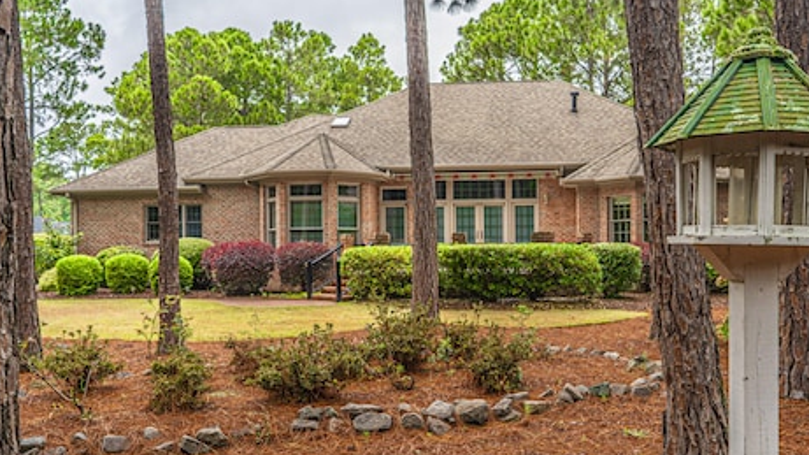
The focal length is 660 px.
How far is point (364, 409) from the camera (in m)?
4.863
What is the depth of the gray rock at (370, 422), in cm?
467.6
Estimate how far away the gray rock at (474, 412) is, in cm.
486.7
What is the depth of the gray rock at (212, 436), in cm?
435.9
